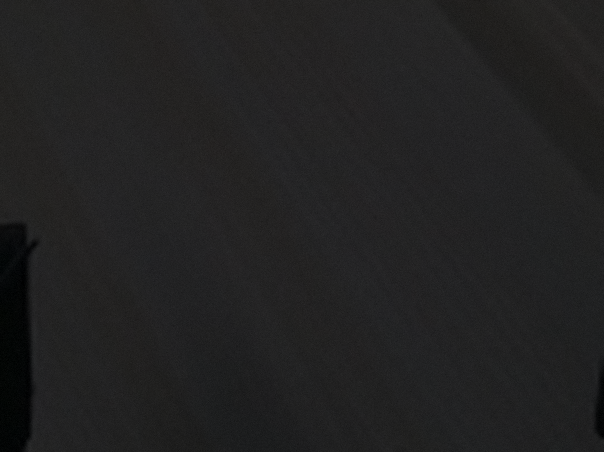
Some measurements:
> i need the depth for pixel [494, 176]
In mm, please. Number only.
172
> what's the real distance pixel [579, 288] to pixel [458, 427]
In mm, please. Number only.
31
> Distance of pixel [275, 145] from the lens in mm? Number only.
177
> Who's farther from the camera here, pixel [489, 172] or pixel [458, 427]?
pixel [489, 172]
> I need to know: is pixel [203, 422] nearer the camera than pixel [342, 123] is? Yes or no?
yes
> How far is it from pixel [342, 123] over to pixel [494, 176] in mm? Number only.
29
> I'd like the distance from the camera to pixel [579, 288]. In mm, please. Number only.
161
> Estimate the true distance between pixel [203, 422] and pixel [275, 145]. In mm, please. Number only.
53
